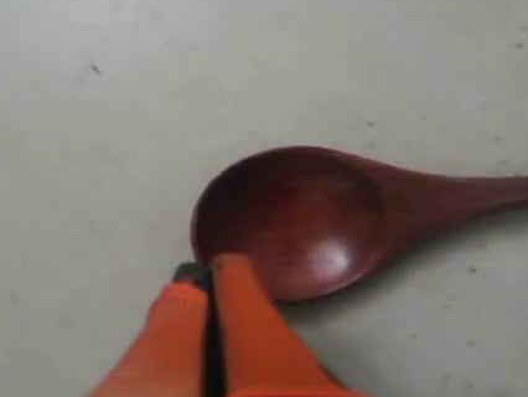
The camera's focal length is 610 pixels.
Query: Does the TCP fall short of the wooden spoon seen at x=309, y=216 after 7 centimetres along its heading?
Result: no
Query: The wooden spoon seen at x=309, y=216 - right of the hand or not?
Result: yes
